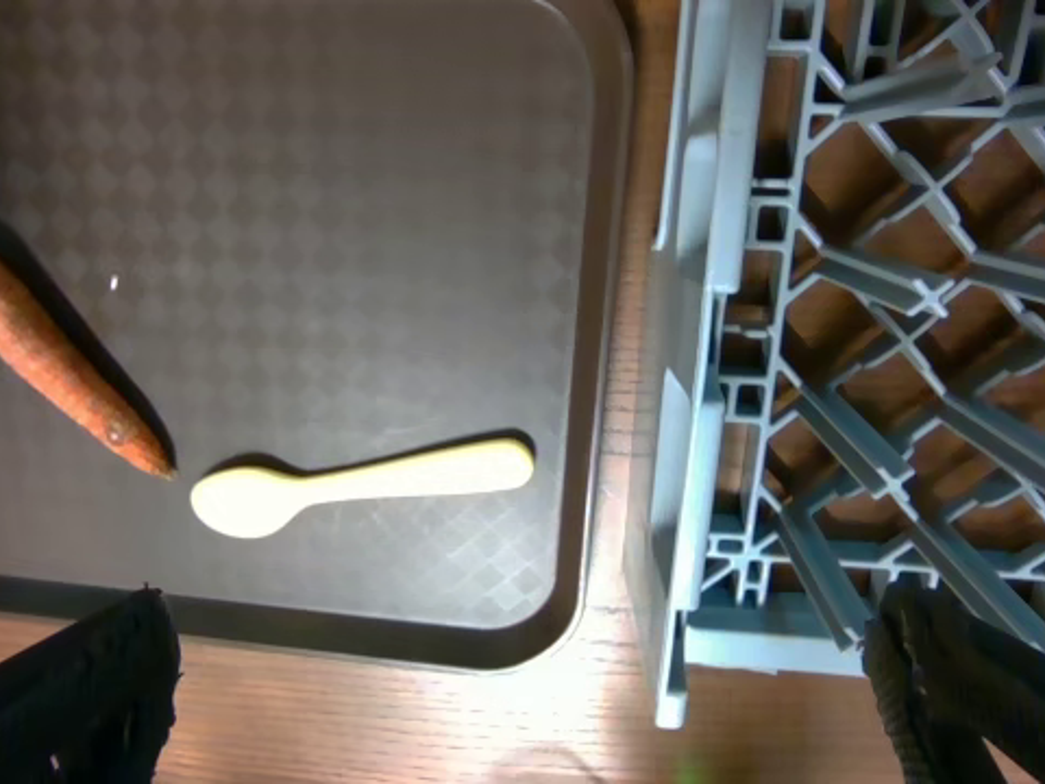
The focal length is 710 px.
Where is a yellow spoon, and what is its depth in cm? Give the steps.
Position in the image: (247, 499)
Edge pixels: (195, 508), (532, 470)
Span in the image = √((532 − 195)² + (508 − 470)²) = 339 px
Actual span ≈ 15.8 cm
Distance = focal length × actual span / span in the image = 710 × 15.8 / 339 = 33.1 cm
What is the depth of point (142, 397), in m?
0.317
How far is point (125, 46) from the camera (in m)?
0.273
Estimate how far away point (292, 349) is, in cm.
30.3
